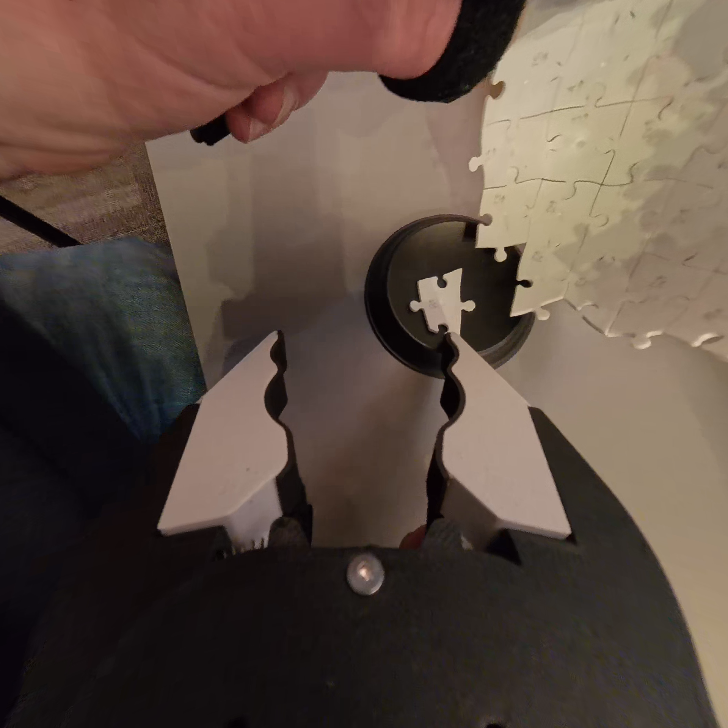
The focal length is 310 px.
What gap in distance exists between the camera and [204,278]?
0.165 m

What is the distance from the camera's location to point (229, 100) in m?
0.063

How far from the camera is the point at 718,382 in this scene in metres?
0.159

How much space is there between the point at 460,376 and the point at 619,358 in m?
0.118

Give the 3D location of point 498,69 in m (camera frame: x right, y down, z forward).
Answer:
(0.051, -0.113, 0.117)

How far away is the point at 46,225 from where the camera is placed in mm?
510

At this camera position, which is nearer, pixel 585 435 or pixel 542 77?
pixel 542 77

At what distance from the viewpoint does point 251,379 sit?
0.099 m

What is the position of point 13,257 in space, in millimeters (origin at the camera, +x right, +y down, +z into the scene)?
(-212, -64, 184)

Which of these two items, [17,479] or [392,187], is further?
[392,187]

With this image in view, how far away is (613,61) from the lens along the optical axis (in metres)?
0.110

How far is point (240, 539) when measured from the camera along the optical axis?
0.210 feet

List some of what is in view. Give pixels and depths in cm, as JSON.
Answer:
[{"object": "black stand", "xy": [393, 291], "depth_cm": 15.6}]

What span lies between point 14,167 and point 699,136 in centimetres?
20.8

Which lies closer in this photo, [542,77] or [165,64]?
[165,64]

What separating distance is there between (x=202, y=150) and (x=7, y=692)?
0.765ft

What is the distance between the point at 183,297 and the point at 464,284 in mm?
148

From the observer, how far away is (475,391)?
0.096 metres
